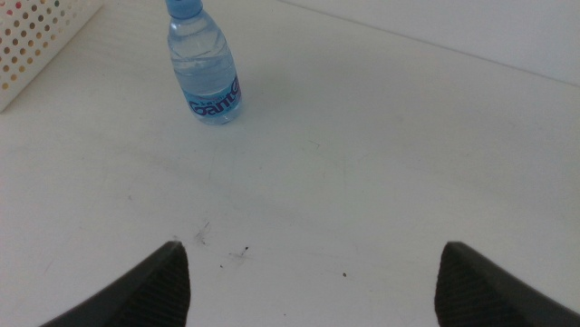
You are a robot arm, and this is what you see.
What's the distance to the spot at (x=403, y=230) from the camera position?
About 43 centimetres
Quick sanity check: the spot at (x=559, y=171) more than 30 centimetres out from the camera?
Yes
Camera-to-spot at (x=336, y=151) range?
About 48 centimetres
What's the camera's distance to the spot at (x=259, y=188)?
About 46 centimetres
